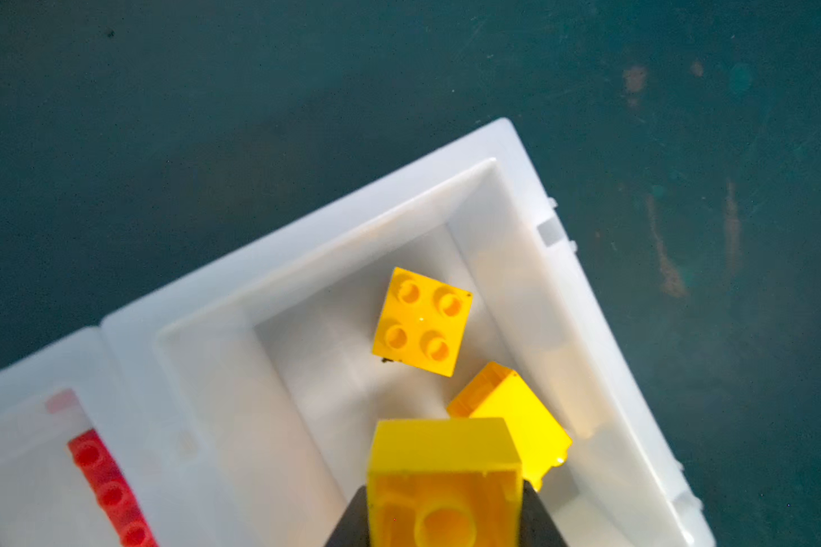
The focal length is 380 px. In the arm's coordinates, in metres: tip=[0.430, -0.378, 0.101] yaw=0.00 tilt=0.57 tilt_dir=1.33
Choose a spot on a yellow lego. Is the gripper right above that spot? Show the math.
Yellow lego: at (442, 453)
Going straight down, the gripper lands at: (442, 487)
Error right in the picture ≈ -0.001 m
Error up in the picture ≈ 0.012 m
Picture right, in the arm's axes = (cos(yaw), sin(yaw)) = (cos(0.00), sin(0.00)) = (1.000, 0.000)
Picture up, in the arm's axes = (-sin(yaw), cos(yaw)) = (0.000, 1.000)
Move = error right × picture right + error up × picture up = -0.001 × (1.000, 0.000) + 0.012 × (0.000, 1.000) = (-0.001, 0.012) m
Goal = tip + move = (0.430, -0.378) + (-0.001, 0.012) = (0.429, -0.366) m
Distance to move = √((-0.001)² + 0.012²) = 0.012 m
Lined up (within 0.02 m)? 0.012 < 0.02, so yes
